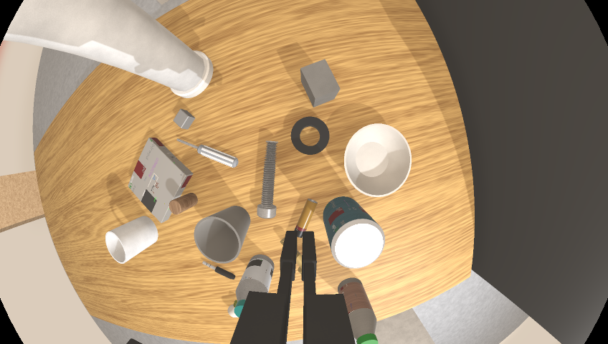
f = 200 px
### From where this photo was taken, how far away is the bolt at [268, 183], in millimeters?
312 millimeters.

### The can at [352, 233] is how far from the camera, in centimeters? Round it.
22 centimeters.

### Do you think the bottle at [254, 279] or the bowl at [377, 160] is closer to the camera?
The bottle.

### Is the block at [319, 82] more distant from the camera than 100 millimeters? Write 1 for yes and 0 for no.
1

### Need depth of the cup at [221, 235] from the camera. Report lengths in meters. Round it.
0.31 meters.

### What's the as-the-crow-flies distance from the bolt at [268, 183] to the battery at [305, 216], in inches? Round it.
3 inches.

